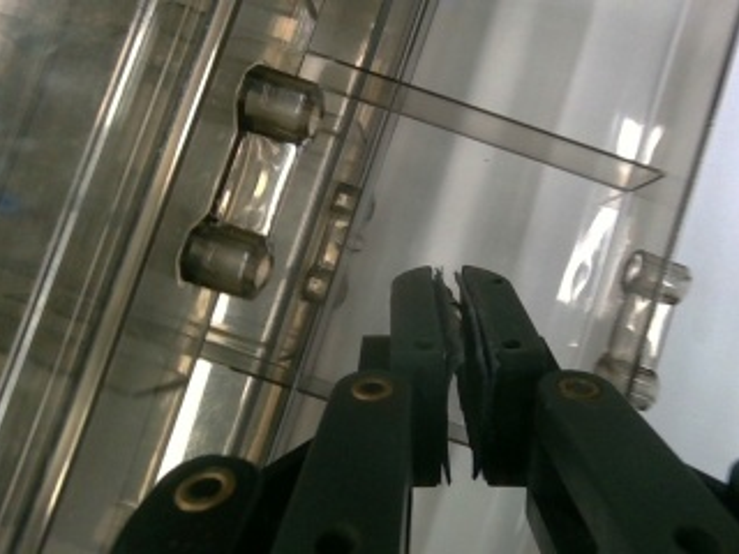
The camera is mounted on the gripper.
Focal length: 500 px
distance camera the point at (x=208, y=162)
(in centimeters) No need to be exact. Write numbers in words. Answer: Eight centimetres.
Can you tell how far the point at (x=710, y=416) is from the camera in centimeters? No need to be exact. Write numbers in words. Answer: Fifteen centimetres.
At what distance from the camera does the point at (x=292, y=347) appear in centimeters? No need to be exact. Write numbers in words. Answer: Sixteen centimetres.
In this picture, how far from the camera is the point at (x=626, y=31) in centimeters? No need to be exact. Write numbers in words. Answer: Sixteen centimetres.
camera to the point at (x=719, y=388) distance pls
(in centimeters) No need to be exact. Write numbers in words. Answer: Fifteen centimetres.
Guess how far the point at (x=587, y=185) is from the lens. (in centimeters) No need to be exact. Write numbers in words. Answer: Fifteen centimetres.
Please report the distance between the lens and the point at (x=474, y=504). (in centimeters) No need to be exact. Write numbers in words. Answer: Fifteen centimetres.
